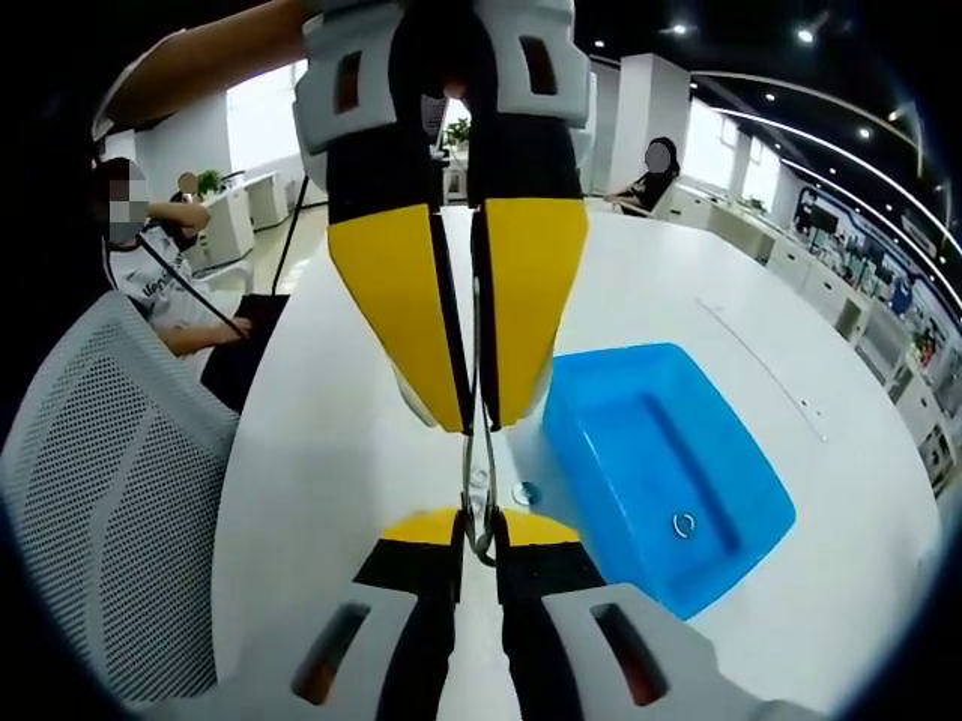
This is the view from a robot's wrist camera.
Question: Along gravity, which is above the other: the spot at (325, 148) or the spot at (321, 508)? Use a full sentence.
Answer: The one that's higher is the spot at (325, 148).

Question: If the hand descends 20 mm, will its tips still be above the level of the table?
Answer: yes

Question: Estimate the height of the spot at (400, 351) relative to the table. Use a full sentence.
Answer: The spot at (400, 351) is 139 mm above the table.

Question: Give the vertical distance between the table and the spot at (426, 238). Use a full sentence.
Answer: The spot at (426, 238) is 158 mm above the table.

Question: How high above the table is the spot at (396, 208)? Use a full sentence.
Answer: Measured up from the table, the spot at (396, 208) is at 164 mm.

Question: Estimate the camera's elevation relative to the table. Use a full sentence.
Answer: The lens's height over the table is 179 mm.

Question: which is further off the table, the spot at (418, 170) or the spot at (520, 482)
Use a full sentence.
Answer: The one that's higher is the spot at (418, 170).

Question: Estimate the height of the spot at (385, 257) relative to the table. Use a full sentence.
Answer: Measured up from the table, the spot at (385, 257) is at 156 mm.

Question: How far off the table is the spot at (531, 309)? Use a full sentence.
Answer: Measured up from the table, the spot at (531, 309) is at 146 mm.

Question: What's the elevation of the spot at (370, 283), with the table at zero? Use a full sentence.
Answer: Relative to the table, the height of the spot at (370, 283) is 151 mm.

